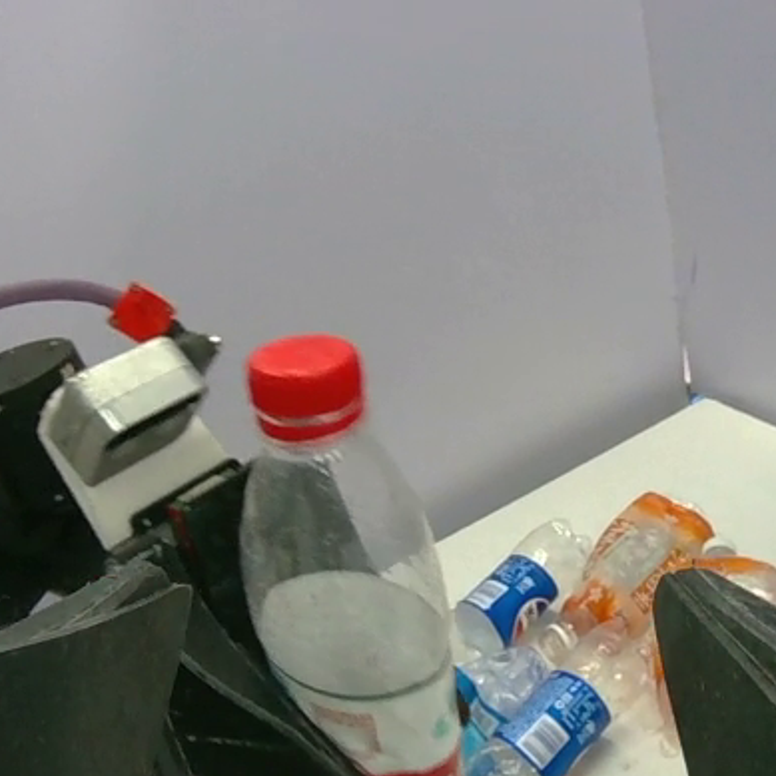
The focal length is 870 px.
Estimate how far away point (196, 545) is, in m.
0.302
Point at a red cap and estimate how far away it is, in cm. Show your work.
Location: (302, 368)
Edge pixels: (250, 396), (362, 379)
Span in the image = sqrt((362 - 250)^2 + (396 - 379)^2) = 113 px
True span ≈ 3.0 cm
Depth = focal length * true span / span in the image = 870 * 3.0 / 113 = 23.1 cm
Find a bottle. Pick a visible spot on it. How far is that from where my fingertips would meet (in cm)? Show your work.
Where the fingertips would meet: pixel (416, 584), depth ≈ 14.9 cm
Bottle: pixel (350, 609), depth ≈ 25.1 cm
Forward = object depth - fingertip depth = 25.1 - 14.9 = 10.2 cm
Right of the fingertips ≈ -2.1 cm
Down from the fingertips ≈ 2.0 cm
Total distance = sqrt(forward^2 + right^2 + down^2) = sqrt(10.2^2 + (-2.1)^2 + 2.0^2) = 10.6 cm
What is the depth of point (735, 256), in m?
0.908
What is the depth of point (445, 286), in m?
0.867
